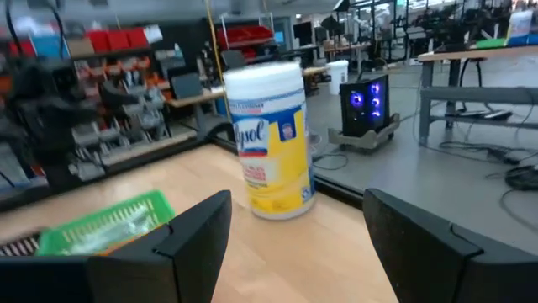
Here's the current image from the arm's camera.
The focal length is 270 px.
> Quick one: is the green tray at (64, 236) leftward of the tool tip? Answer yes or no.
yes
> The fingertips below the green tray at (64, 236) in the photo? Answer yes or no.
no
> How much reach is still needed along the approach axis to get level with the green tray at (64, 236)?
0.21 m
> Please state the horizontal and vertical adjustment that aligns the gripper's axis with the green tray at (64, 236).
left: 0.29 m and down: 0.18 m
